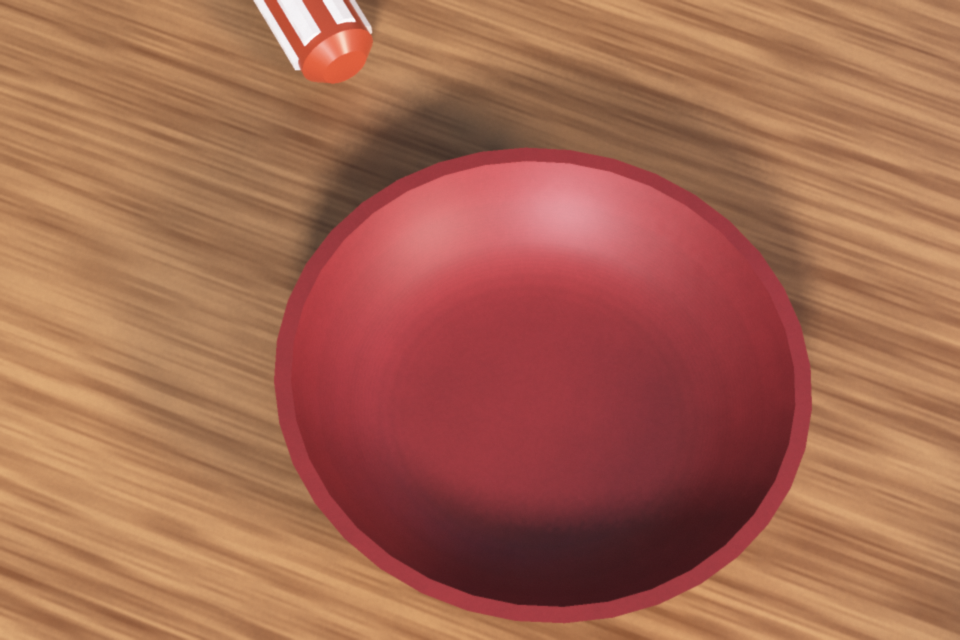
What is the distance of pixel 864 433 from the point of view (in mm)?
512

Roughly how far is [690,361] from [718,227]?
25mm

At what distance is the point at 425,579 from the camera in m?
0.471

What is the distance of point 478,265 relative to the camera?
1.700 feet

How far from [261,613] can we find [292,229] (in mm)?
79

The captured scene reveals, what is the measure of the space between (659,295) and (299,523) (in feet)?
0.262

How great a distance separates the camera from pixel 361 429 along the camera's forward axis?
499 mm

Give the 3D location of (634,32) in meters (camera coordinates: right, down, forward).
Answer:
(0.031, -0.057, 0.554)

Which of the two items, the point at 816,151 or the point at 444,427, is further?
the point at 816,151

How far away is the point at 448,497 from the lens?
49.7 centimetres

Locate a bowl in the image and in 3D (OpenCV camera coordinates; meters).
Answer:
(543, 385), at (0.012, 0.012, 0.509)

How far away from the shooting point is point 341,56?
0.532 meters

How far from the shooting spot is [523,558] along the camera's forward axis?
1.610ft

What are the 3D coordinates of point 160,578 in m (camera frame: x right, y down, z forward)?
(-0.056, 0.046, 0.490)

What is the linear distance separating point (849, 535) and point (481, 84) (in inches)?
4.59

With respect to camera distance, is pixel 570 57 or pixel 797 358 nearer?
pixel 797 358

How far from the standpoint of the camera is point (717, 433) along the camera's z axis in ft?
1.650

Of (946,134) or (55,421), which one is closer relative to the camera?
(55,421)
